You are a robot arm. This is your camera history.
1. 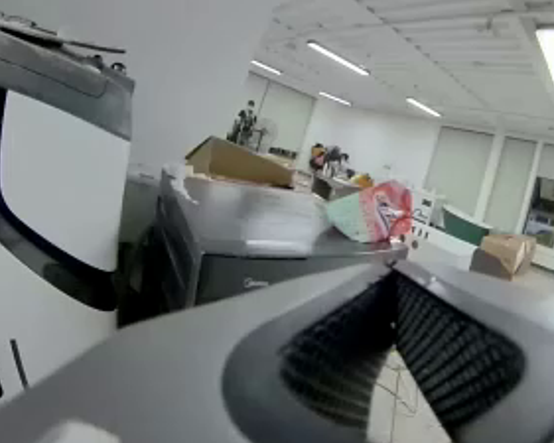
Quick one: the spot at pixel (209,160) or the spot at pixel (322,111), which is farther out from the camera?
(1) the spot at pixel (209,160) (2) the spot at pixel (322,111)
(2) the spot at pixel (322,111)
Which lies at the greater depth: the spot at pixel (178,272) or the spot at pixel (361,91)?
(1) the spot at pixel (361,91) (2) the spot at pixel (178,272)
(1) the spot at pixel (361,91)
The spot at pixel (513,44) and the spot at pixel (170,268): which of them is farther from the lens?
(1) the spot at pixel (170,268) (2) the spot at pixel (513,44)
(2) the spot at pixel (513,44)
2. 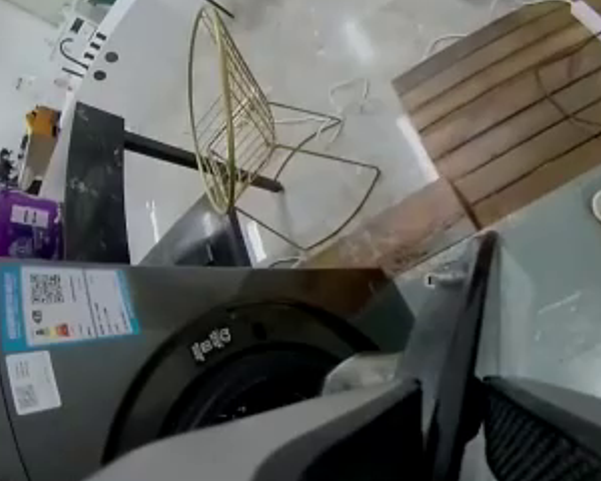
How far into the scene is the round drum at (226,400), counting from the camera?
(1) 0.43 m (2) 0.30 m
(2) 0.30 m
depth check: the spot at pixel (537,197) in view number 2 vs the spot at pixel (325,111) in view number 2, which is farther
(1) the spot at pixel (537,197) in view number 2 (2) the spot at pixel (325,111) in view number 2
(2) the spot at pixel (325,111) in view number 2
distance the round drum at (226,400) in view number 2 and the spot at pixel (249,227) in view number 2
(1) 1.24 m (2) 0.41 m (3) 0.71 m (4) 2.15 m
(1) 1.24 m
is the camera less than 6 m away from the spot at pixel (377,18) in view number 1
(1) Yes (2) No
(1) Yes
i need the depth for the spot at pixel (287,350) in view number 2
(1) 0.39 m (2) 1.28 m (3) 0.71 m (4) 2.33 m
(1) 0.39 m
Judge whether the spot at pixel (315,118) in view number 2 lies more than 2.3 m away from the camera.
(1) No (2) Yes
(1) No
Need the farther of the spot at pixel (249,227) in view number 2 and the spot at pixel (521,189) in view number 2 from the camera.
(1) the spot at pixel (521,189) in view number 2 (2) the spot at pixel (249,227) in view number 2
(2) the spot at pixel (249,227) in view number 2
